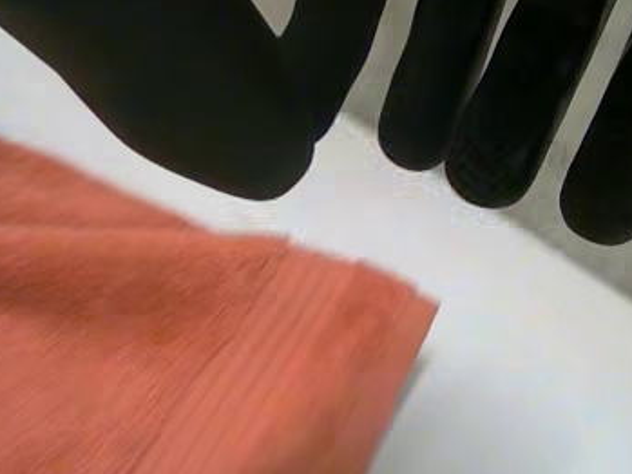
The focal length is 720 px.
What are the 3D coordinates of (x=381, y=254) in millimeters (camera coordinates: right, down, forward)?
(46, 12, 496)

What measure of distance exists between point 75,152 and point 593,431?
0.370m

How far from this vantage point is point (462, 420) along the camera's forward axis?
0.397m

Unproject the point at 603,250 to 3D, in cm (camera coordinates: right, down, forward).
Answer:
(23.5, 1.1, 56.3)

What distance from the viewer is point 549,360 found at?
1.505ft

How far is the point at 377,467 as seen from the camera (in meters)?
0.358

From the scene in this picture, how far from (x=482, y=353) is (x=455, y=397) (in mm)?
46

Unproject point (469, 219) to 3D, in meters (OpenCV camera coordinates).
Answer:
(0.126, -0.014, 0.572)

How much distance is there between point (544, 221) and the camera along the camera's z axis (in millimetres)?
586

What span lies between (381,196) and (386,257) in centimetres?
7.8

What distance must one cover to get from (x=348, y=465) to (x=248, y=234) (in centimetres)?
17.9

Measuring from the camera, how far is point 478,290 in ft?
1.624

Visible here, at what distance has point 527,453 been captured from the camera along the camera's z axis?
15.48 inches

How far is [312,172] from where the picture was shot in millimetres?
550

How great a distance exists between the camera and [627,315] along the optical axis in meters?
0.525

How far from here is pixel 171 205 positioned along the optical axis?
1.528 ft
